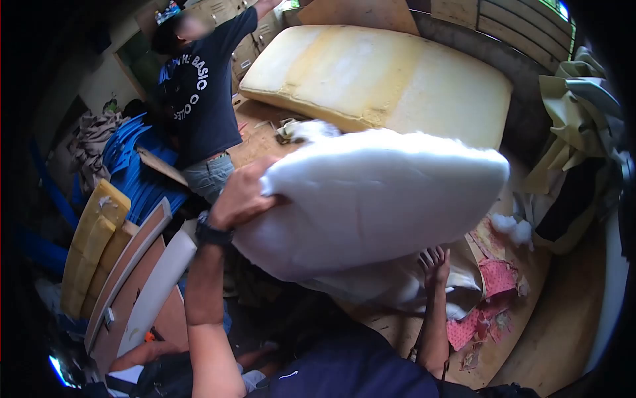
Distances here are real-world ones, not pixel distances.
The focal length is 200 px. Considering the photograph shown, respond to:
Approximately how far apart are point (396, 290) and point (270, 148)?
909 mm

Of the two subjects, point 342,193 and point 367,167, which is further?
point 342,193

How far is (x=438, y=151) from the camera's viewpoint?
25.5cm

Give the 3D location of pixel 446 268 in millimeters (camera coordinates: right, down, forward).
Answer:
(350, 169, 493)

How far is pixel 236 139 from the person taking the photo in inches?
35.48

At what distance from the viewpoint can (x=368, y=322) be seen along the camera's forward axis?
0.610 meters

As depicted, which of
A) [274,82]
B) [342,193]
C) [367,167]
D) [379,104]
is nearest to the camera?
[367,167]

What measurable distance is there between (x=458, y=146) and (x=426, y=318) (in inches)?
18.16

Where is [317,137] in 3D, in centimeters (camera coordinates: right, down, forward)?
(-1.2, -12.3, 33.4)

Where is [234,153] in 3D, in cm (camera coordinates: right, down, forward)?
(-54.9, -34.5, 111.8)

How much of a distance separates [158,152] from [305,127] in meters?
2.624

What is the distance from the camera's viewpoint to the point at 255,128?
1.175 metres

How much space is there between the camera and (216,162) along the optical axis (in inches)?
30.95

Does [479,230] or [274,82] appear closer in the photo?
[479,230]

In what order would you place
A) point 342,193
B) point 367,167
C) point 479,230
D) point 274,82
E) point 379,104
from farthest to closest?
point 274,82
point 379,104
point 479,230
point 342,193
point 367,167

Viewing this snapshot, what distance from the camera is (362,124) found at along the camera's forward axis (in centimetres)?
78.4

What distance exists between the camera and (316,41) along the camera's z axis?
0.992 metres

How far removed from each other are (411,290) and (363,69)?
97.4cm

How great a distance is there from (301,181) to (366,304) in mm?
503

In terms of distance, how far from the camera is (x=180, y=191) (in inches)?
63.00

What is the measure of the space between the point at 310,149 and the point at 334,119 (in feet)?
2.017

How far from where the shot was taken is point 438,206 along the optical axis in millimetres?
302
